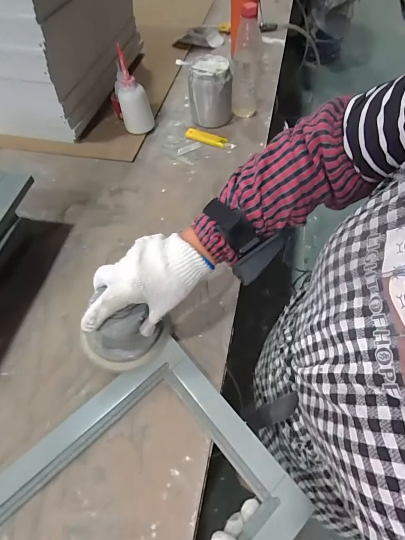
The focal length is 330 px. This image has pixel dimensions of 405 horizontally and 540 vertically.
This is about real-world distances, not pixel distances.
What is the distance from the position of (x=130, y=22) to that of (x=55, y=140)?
379 millimetres

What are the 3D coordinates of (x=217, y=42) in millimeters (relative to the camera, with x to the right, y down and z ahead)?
(43, -632, 873)

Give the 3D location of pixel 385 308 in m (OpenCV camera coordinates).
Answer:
(0.122, 0.025, 0.218)

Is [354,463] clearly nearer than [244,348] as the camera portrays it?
Yes

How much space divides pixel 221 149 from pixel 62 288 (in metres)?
0.398

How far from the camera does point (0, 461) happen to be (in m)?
0.408

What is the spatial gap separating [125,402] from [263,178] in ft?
1.038

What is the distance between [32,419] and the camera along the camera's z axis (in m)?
0.429

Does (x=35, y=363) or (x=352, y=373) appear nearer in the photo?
(x=352, y=373)

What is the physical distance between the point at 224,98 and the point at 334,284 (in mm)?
528

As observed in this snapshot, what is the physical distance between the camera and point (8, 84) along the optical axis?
59.5cm

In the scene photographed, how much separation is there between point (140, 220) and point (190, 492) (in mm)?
391

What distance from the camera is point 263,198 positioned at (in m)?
0.367

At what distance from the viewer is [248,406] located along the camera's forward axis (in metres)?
0.977

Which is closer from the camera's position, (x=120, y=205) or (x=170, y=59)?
(x=120, y=205)

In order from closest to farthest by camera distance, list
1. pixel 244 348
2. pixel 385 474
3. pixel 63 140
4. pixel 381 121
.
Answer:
pixel 385 474
pixel 381 121
pixel 63 140
pixel 244 348

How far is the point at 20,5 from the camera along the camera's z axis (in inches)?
18.20

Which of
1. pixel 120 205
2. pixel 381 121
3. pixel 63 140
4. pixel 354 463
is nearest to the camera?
pixel 354 463

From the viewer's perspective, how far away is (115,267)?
39.6 centimetres

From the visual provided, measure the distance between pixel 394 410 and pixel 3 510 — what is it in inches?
15.77

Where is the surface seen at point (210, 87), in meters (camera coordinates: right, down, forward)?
(0.016, -0.359, 0.625)

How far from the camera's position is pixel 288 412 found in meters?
0.370

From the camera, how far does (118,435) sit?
0.415m
